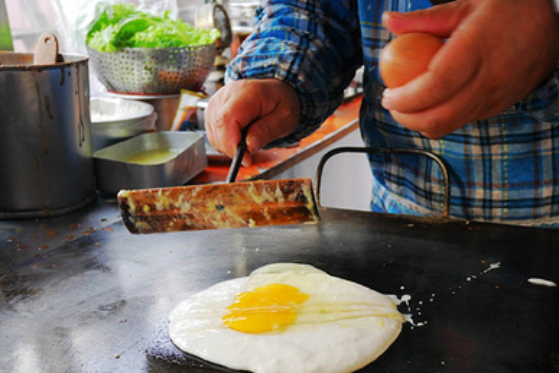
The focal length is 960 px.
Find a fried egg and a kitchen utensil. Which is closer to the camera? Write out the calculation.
Fried egg: pixel (288, 324), depth ~ 65.8 cm
Kitchen utensil: pixel (220, 204), depth ~ 73.4 cm
Comparison: 65.8 < 73.4
Answer: fried egg
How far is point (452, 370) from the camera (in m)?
0.608
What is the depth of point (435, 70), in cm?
58.3
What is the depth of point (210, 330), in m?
0.643
